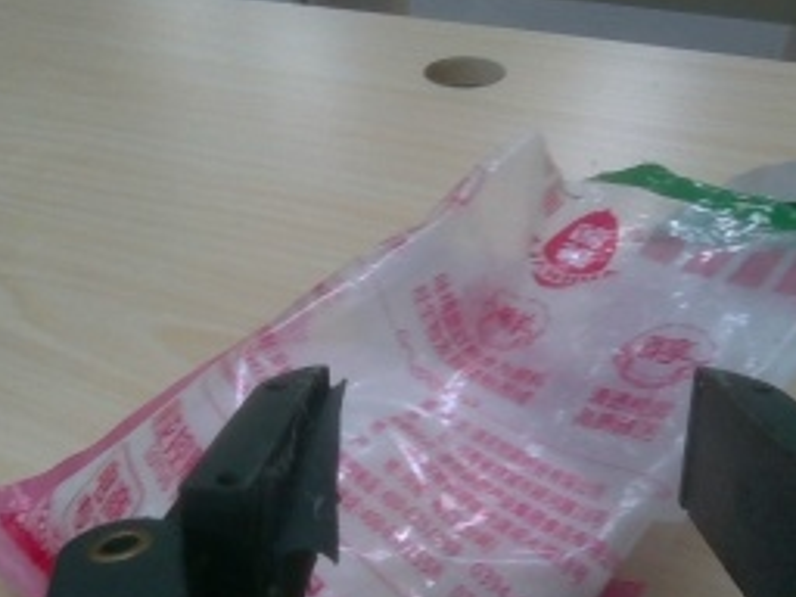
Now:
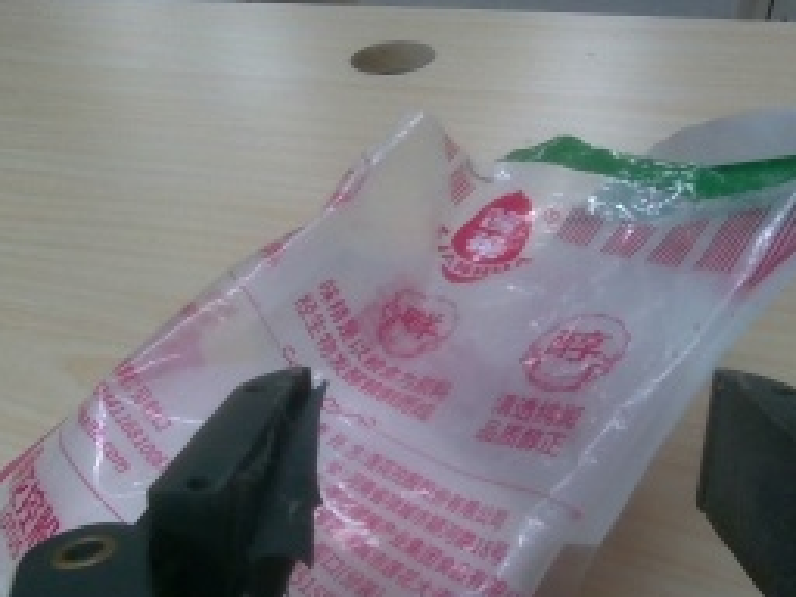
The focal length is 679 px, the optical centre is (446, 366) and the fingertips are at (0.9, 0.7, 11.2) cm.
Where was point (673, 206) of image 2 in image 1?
[750, 235]
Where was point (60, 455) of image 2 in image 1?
[206, 404]
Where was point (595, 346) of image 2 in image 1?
[683, 352]
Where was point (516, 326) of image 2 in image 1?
[606, 330]
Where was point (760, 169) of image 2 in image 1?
out of view
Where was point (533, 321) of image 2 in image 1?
[622, 326]
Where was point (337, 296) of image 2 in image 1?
[447, 289]
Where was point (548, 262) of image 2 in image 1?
[633, 276]
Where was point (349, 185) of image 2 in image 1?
[465, 191]
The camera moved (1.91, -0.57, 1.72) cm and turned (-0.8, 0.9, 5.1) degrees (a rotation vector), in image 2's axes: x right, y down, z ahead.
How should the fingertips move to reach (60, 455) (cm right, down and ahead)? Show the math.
In image 1: (206, 404)
Lens distortion: small
Without the rotation = (206, 404) rotated by (0.8, -0.9, -5.1) degrees = (198, 416)
Disparity in x = 198 − 60 = 138 px
Pixels from centre = 198 − 446 = -248 px
Depth = (focal length × move right − pixels from centre × move ahead) / disparity = (679 × 1.91 − (-248) × 1.72) / 138 = (1296.89 − (-426.56)) / 138 = 1723.45 / 138 = 12.5 cm
Right of the camera = (x − centre x) × depth / focal length = (60 − 446) × 12.5 / 679 = -7.1 cm
Down from the camera = (y − centre y) × depth / focal length = (455 − 366) × 12.5 / 679 = 1.6 cm
Offset = (right, down, depth) − fingertips = (-7.1, 1.6, 12.5) − (0.9, 0.7, 11.2) = (-8.0, 0.9, 1.3) cm
Is that point where the fingertips would close? no
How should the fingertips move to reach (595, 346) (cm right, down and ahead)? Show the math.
In image 1: (683, 352)
Lens distortion: small
Without the rotation = (683, 352) rotated by (0.8, -0.9, -5.1) degrees = (669, 322)
Disparity in x = 669 − 595 = 74 px
Pixels from centre = 669 − 446 = 223 px
Depth = (focal length × move right − pixels from centre × move ahead) / disparity = (679 × 1.91 − 223 × 1.72) / 74 = (1296.89 − 383.56) / 74 = 913.33 / 74 = 12.3 cm
Right of the camera = (x − centre x) × depth / focal length = (595 − 446) × 12.3 / 679 = 2.7 cm
Down from the camera = (y − centre y) × depth / focal length = (346 − 366) × 12.3 / 679 = -0.4 cm
Offset = (right, down, depth) − fingertips = (2.7, -0.4, 12.3) − (0.9, 0.7, 11.2) = (1.8, -1.1, 1.1) cm
Is that point where the fingertips would close? maybe
